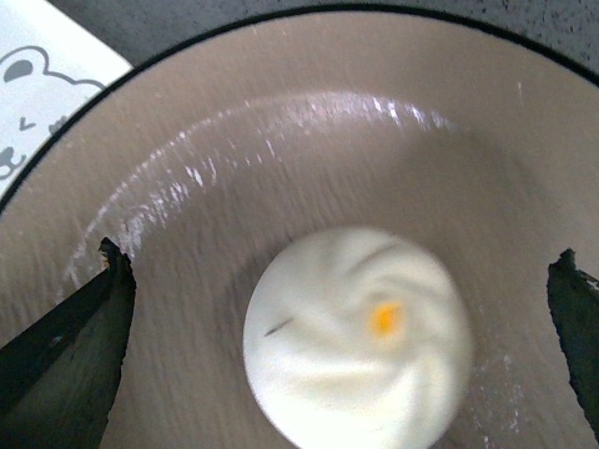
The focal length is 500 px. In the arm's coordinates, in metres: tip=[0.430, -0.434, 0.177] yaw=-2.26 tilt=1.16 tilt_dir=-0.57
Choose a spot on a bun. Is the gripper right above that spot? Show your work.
Bun: pixel (357, 342)
Where the gripper would land: (345, 311)
Offset right in the picture: about 0.003 m
Offset up in the picture: about -0.008 m
Picture right, in the arm's axes = (cos(yaw), sin(yaw)) = (cos(-2.26), sin(-2.26)) = (-0.636, -0.772)
Picture up, in the arm's axes = (-sin(yaw), cos(yaw)) = (0.772, -0.636)
Move = offset right * picture right + offset up * picture up = 0.003 * (-0.636, -0.772) + (-0.008) * (0.772, -0.636) = (-0.008, 0.003) m
Goal = tip + move = (0.430, -0.434) + (-0.008, 0.003) = (0.422, -0.431) m
Length of the move = sqrt((-0.008)^2 + 0.003^2) = 0.009 m
Lined up (within 0.02 m)? 0.009 < 0.02, so yes
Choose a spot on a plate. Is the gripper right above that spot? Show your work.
Plate: pixel (265, 155)
Where the gripper would land: (345, 311)
Offset right in the picture: about -0.028 m
Offset up in the picture: about 0.065 m
Picture right, in the arm's axes = (cos(yaw), sin(yaw)) = (cos(-2.26), sin(-2.26)) = (-0.636, -0.772)
Picture up, in the arm's axes = (-sin(yaw), cos(yaw)) = (0.772, -0.636)
Move = offset right * picture right + offset up * picture up = -0.028 * (-0.636, -0.772) + 0.065 * (0.772, -0.636) = (0.068, -0.020) m
Goal = tip + move = (0.430, -0.434) + (0.068, -0.020) = (0.498, -0.454) m
Length of the move = sqrt(0.068^2 + (-0.020)^2) = 0.071 m
Lined up (within 0.02 m)? 0.071 >= 0.02, so no
